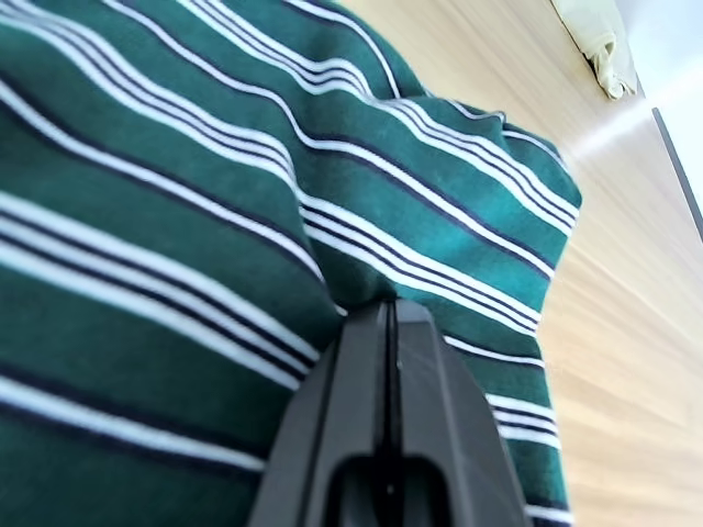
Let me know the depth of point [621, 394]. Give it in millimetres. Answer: 201 mm.
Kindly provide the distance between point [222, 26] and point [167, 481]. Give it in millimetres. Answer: 121 mm.
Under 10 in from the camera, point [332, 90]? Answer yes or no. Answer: Yes.
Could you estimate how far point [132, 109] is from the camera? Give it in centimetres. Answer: 7.5 cm.
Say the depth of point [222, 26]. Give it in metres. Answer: 0.101 m.
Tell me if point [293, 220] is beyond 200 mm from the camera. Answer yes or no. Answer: No.
